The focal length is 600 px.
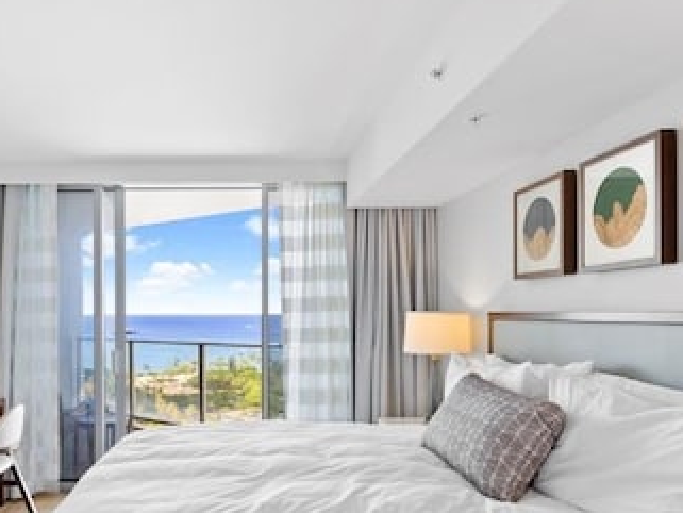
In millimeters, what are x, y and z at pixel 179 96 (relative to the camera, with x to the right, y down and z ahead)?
(-838, -813, 3089)

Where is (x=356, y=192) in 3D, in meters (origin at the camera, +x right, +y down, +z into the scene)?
(0.06, -0.41, 4.23)

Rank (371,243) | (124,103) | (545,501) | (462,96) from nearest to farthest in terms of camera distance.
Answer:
(545,501), (462,96), (124,103), (371,243)

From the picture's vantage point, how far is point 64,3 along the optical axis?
2103 millimetres

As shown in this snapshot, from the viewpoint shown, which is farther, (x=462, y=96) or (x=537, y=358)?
(x=537, y=358)

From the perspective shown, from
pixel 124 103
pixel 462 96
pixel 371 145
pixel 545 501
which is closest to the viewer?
pixel 545 501

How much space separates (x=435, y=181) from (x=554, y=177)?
80cm

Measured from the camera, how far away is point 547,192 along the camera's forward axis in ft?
10.5

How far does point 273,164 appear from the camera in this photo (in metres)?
4.53

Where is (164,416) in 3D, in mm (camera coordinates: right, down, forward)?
(-1997, 1810, 6474)

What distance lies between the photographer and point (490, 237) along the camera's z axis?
3934 mm

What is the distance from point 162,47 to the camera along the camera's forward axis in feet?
8.28

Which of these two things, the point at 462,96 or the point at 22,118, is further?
the point at 22,118

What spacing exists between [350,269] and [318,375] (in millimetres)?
824

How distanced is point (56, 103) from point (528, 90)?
7.27 feet

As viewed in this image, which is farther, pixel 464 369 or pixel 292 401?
pixel 292 401

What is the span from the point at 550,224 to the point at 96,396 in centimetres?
319

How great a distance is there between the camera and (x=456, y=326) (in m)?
3.94

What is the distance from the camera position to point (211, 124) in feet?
11.7

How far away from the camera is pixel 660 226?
2399 millimetres

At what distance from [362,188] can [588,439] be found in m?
2.34

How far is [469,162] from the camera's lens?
11.1 ft

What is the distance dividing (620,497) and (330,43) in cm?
193
